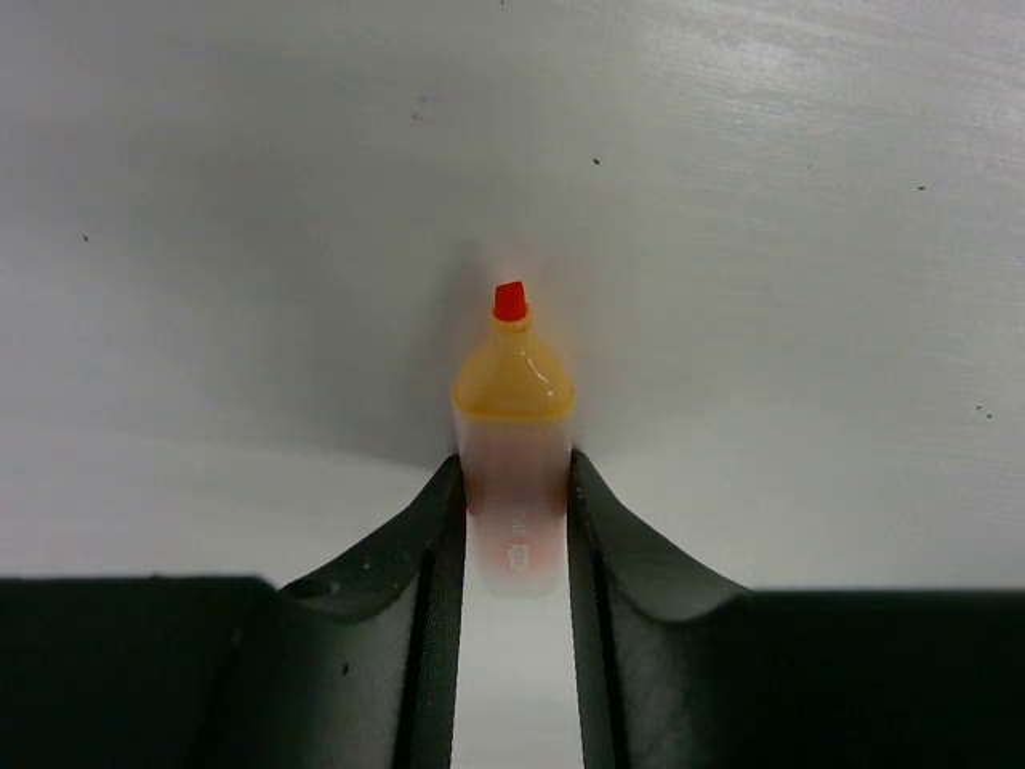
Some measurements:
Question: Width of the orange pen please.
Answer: Approximately 23mm.

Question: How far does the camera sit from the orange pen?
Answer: Approximately 115mm.

